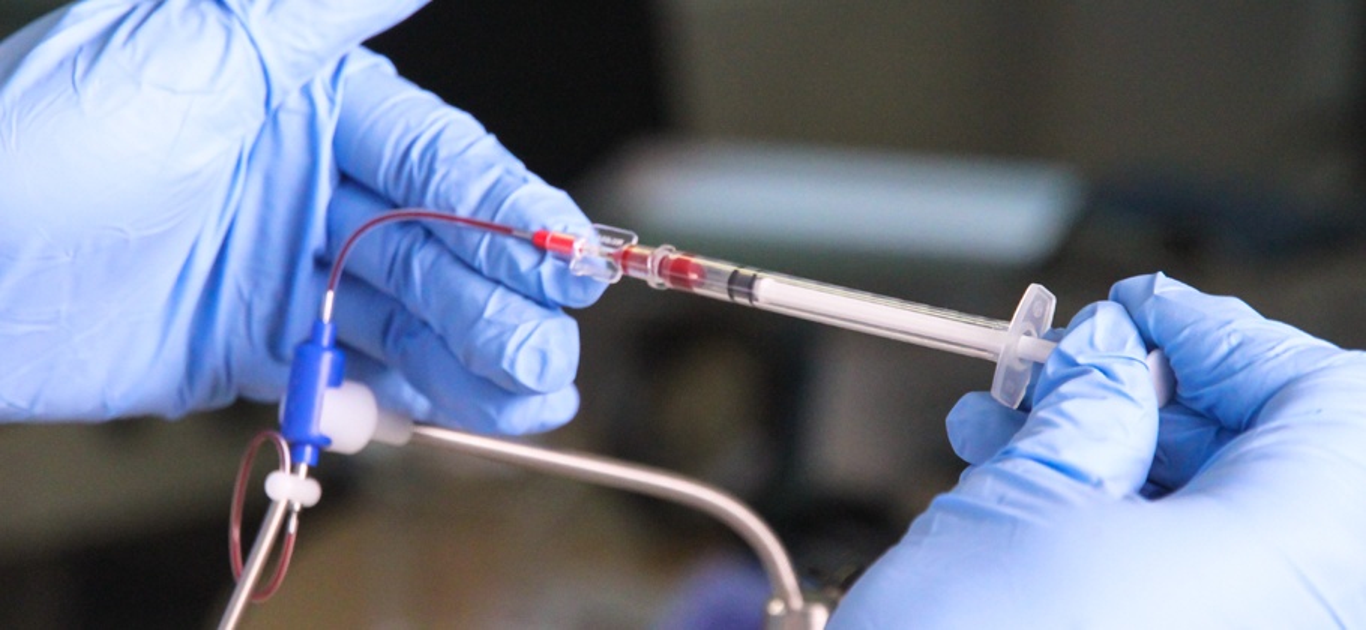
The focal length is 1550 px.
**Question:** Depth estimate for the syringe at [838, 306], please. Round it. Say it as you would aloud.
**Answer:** Twenty-six centimetres

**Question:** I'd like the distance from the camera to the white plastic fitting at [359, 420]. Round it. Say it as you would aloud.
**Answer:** Thirty centimetres

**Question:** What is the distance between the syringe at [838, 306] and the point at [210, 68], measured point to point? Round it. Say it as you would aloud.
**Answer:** Thirteen centimetres

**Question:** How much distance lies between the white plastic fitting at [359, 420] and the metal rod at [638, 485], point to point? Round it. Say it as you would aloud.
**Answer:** Six centimetres

